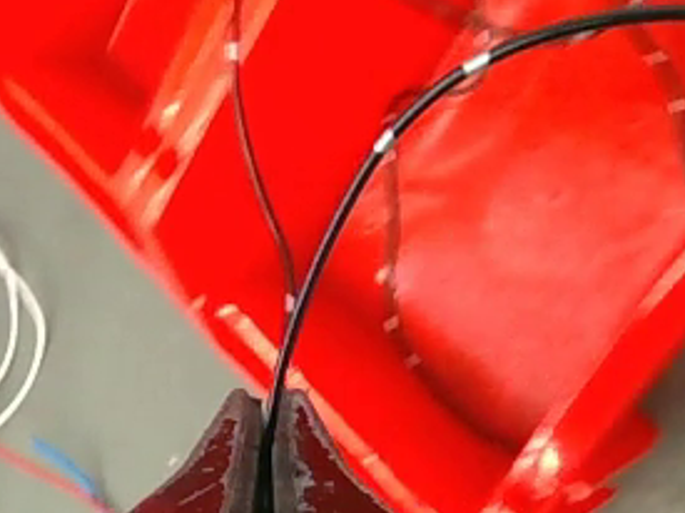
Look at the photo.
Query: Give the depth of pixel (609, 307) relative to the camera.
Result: Estimated at 25.3 centimetres.
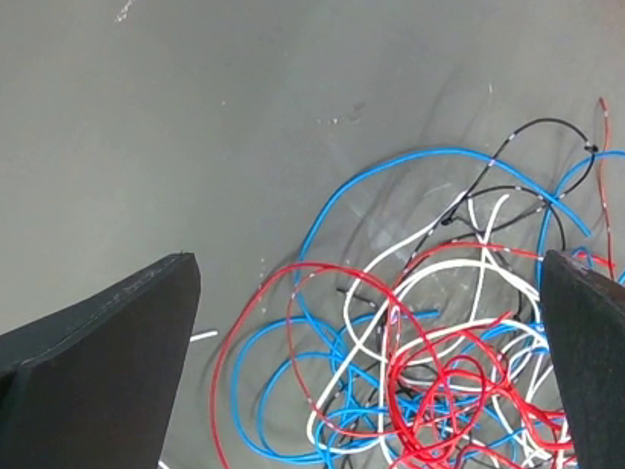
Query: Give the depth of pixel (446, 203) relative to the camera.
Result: Estimated at 30.0 centimetres.
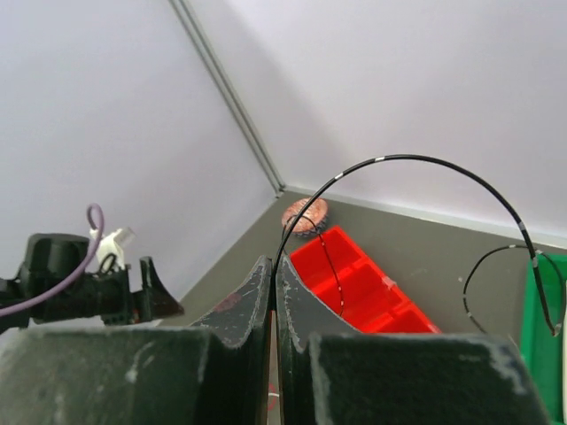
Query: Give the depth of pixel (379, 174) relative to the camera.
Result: Estimated at 79.1 centimetres.
